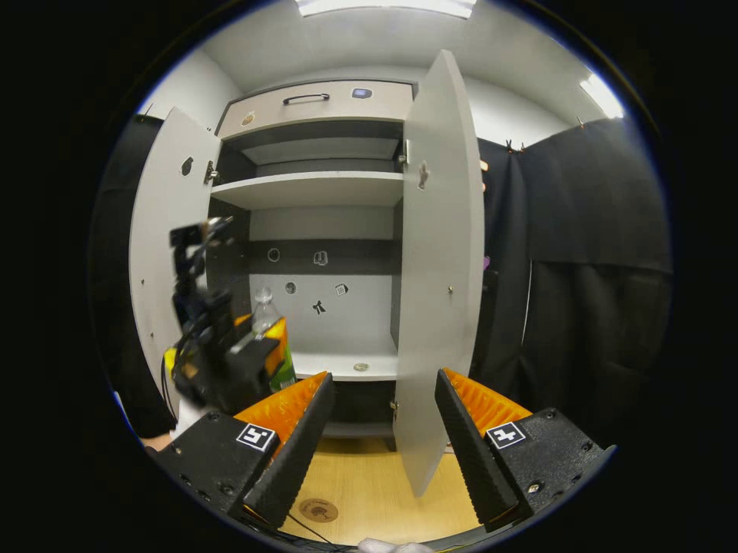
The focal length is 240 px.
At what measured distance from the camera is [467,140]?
177mm

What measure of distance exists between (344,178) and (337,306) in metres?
0.438

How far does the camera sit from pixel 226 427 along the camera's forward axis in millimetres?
59

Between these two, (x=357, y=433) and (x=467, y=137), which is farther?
(x=357, y=433)

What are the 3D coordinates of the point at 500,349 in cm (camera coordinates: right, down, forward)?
(70.2, 43.3, 103.9)

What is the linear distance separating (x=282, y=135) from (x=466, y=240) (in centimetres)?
52.8

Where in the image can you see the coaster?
(317, 509)

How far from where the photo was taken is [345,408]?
21.10 inches

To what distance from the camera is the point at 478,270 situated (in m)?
0.193

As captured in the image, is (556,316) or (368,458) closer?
(368,458)

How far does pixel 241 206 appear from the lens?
22.56 inches

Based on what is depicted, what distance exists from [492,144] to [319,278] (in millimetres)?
1250

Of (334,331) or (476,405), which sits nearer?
(476,405)

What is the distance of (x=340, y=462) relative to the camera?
423mm

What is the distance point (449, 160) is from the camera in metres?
0.221

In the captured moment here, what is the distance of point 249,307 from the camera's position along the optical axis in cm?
68.3

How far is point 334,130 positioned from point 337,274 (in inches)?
18.56

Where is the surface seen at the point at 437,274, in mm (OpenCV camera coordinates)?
(82, -3, 275)
